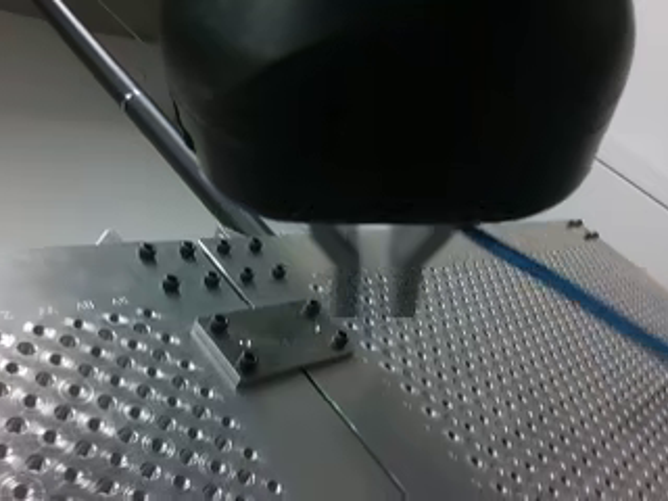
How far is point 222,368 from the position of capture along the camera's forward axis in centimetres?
34.0

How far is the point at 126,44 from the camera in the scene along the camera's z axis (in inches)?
101.80

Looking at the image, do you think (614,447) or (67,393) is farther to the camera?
(614,447)

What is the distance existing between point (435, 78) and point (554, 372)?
49.9cm

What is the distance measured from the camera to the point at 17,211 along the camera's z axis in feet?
4.751

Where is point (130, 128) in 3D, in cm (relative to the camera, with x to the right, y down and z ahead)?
(-65.1, -39.0, 204.0)

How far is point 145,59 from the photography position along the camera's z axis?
2542 mm

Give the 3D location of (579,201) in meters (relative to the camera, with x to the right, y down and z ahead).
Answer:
(0.536, -0.107, 1.399)

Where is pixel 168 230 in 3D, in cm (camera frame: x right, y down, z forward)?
(-43.6, -5.2, 166.4)

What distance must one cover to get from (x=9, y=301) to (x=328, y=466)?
177mm

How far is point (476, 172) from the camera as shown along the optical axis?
8.3cm

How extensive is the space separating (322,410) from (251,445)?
5.7cm

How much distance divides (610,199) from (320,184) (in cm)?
140.5

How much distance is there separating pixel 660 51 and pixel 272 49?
145.0 centimetres

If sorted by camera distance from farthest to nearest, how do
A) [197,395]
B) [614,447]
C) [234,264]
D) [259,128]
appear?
[614,447], [234,264], [197,395], [259,128]

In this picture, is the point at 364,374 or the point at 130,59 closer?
the point at 364,374

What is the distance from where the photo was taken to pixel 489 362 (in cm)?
48.8

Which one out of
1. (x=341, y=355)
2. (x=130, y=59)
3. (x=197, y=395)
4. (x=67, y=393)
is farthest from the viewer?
(x=130, y=59)

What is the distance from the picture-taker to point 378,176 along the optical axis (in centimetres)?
8.3

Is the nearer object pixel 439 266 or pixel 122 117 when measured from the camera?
pixel 439 266

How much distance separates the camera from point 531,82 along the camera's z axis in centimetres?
7.6

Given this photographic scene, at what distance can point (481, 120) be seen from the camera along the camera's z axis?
0.079 meters

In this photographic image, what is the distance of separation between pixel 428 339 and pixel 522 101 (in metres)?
0.405
